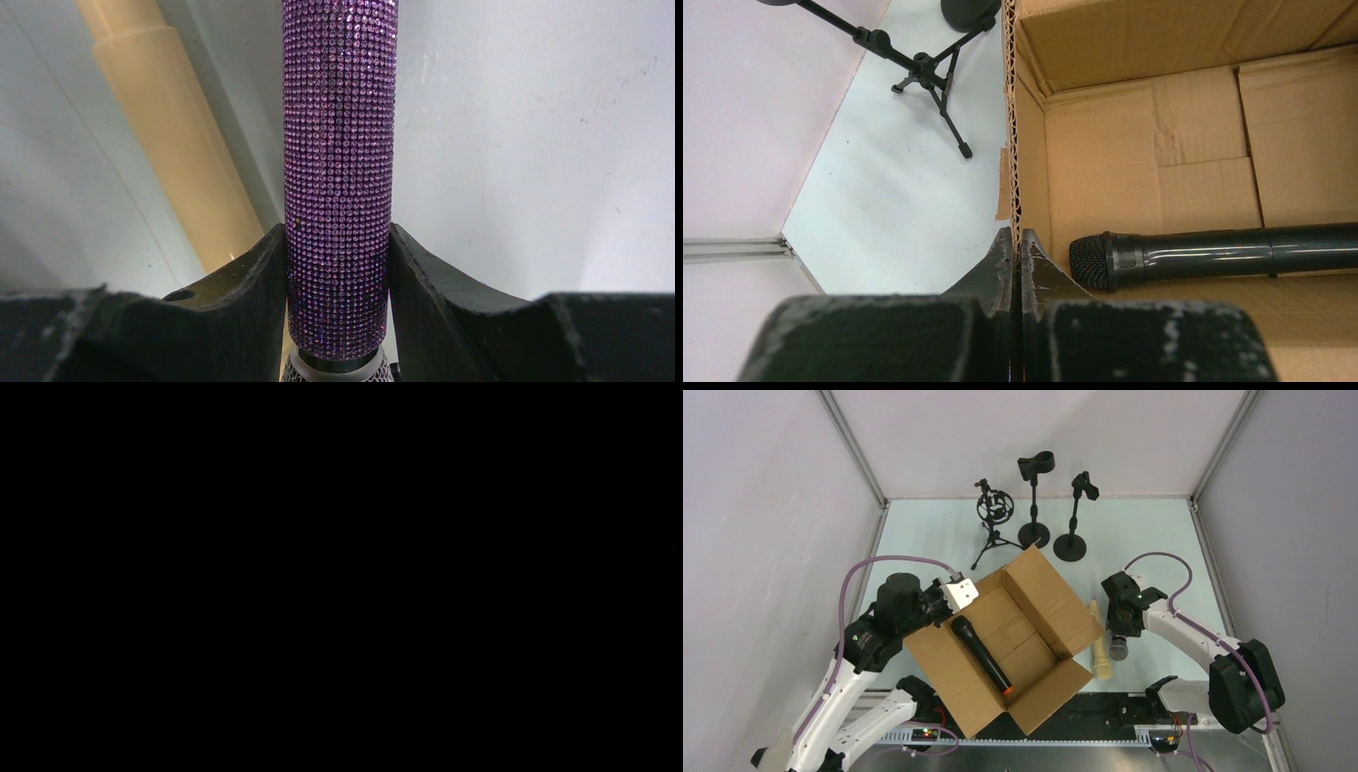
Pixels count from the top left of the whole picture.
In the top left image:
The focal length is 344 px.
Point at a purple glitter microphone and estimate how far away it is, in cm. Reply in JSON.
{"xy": [341, 151], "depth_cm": 10.9}
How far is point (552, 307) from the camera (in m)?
0.040
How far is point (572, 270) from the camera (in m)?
0.216
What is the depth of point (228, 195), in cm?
15.8
